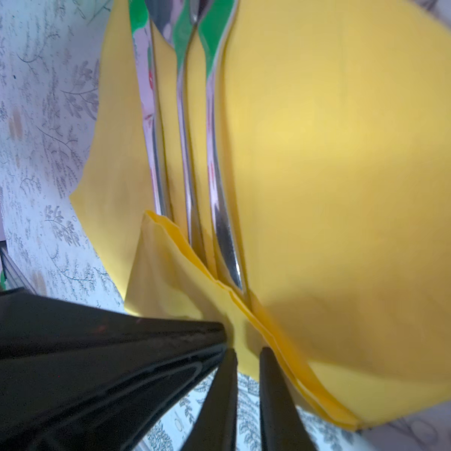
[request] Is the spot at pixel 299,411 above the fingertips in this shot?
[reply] no
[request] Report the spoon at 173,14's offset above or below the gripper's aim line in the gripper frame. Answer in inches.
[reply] up 4.4
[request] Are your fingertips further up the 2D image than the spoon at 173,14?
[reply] no
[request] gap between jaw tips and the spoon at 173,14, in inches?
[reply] 5.3
